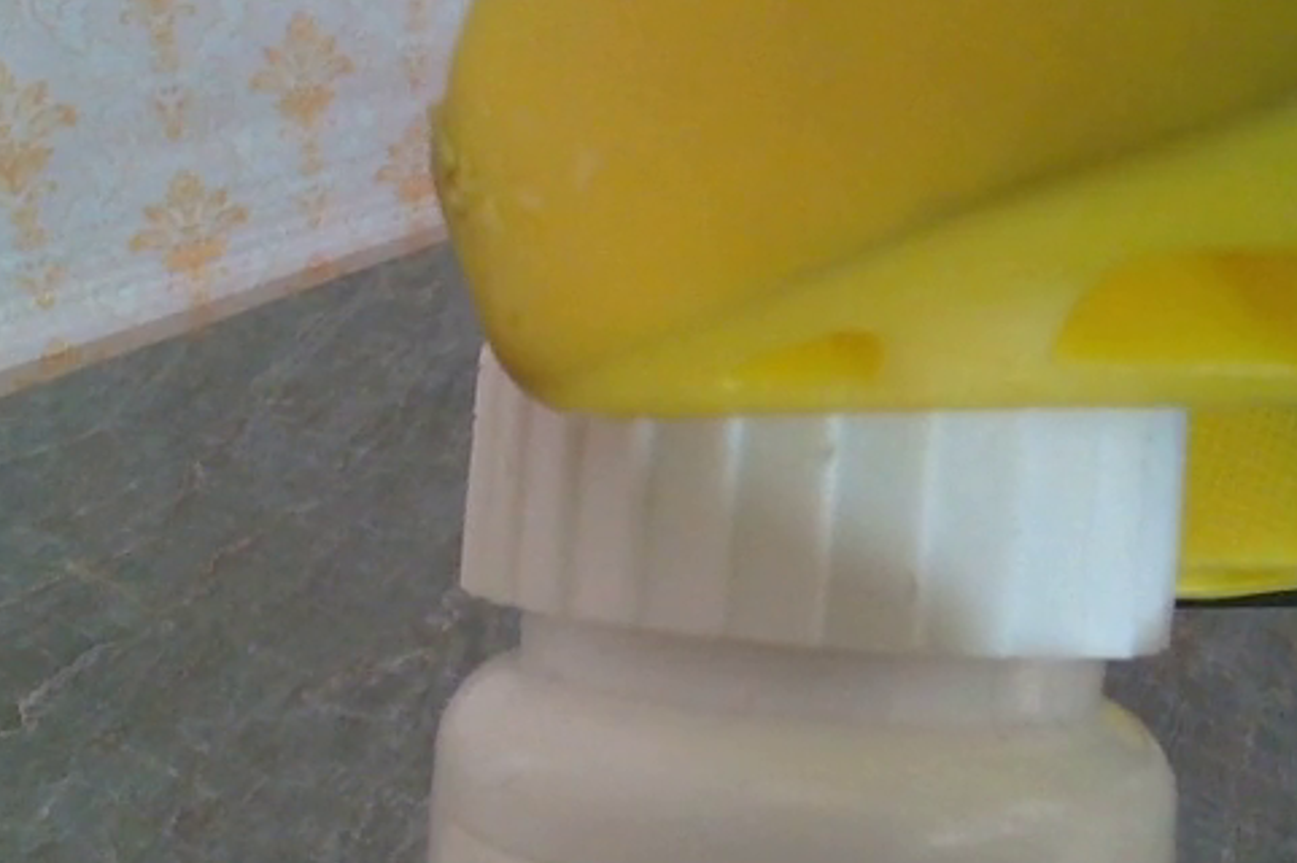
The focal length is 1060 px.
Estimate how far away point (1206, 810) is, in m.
0.423
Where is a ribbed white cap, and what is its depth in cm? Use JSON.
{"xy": [821, 524], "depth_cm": 5.3}
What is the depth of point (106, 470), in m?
0.424
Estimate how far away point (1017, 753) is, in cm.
5.6
